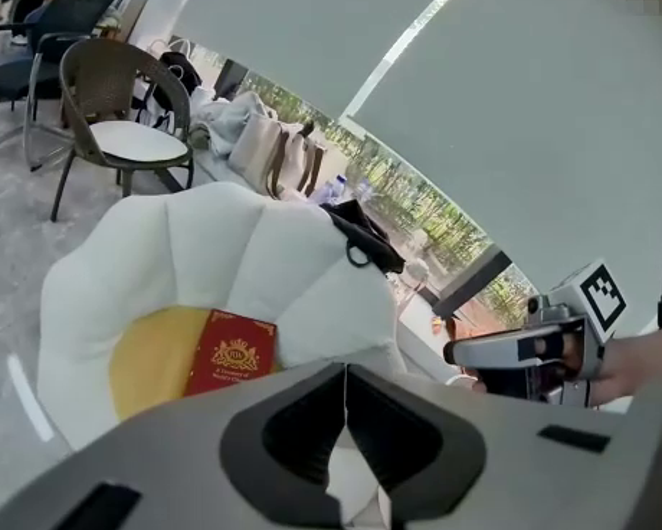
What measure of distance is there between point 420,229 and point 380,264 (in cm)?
77.8

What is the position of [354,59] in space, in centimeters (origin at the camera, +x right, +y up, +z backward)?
(7.9, 79.1, -64.3)

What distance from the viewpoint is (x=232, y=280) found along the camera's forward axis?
0.56 m

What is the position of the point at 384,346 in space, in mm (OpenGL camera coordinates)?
(126, -194, -488)

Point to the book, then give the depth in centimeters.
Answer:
(232, 352), 45.9 centimeters

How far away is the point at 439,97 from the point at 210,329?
38.99 inches

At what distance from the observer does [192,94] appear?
80.9cm

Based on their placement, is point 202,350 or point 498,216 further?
point 498,216

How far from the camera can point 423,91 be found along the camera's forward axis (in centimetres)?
59.9

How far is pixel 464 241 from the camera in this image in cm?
106.7

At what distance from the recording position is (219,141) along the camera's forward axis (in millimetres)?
704

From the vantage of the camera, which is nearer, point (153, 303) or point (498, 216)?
point (153, 303)

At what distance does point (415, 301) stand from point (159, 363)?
2.894ft

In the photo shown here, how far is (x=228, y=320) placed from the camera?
1.646 ft

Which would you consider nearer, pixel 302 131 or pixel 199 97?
pixel 302 131

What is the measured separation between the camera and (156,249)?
44.3 cm

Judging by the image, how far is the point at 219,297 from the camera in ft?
1.81

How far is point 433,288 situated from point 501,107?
0.79 m
